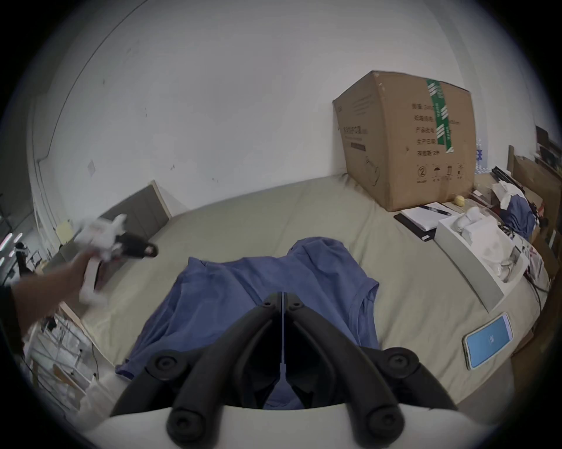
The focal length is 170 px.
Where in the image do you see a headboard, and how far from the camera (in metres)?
(136, 205), 0.942 metres

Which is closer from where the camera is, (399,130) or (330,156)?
(399,130)

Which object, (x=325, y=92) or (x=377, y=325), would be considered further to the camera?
(x=325, y=92)

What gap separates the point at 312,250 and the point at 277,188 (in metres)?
0.759

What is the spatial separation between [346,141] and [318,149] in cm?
20.6

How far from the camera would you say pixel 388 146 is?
0.423 meters

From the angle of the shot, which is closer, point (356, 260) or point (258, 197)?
point (356, 260)

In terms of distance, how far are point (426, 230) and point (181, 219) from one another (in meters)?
1.415

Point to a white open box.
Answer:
[474, 252]

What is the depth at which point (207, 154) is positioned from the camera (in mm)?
1053

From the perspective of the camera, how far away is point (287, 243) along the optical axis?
529 millimetres

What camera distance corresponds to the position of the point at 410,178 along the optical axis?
0.457 m

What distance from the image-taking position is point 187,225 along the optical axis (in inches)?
37.38

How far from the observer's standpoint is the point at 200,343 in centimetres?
27.0

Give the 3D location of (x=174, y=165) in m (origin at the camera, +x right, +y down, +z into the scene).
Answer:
(-0.851, -0.474, 1.098)

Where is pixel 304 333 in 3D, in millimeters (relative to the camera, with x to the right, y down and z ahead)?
(11, 51, 67)

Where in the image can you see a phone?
(489, 339)

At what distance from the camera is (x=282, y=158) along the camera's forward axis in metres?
1.052

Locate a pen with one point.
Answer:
(436, 210)

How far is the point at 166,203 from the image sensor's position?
127.8cm

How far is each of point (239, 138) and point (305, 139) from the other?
43.1 cm
